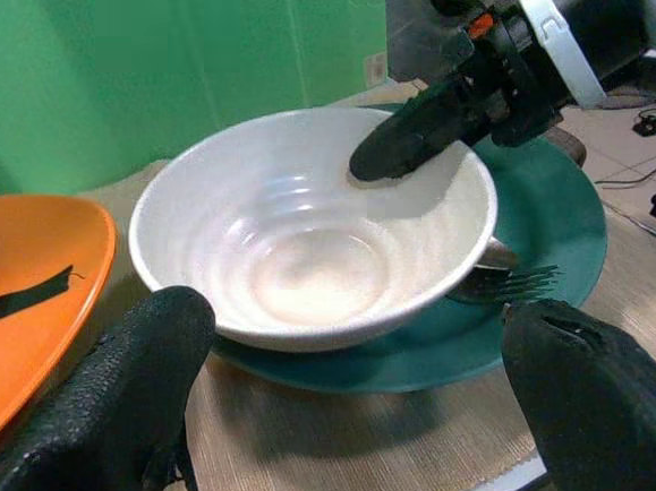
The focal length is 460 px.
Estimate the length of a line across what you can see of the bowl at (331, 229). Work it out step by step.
True size ≈ 14.7 cm
Opposite edges: (130, 229), (493, 229)
Apparent size = 493 - 130 = 363 px
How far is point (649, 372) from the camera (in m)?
0.066
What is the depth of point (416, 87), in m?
0.404
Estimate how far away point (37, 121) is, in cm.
32.4
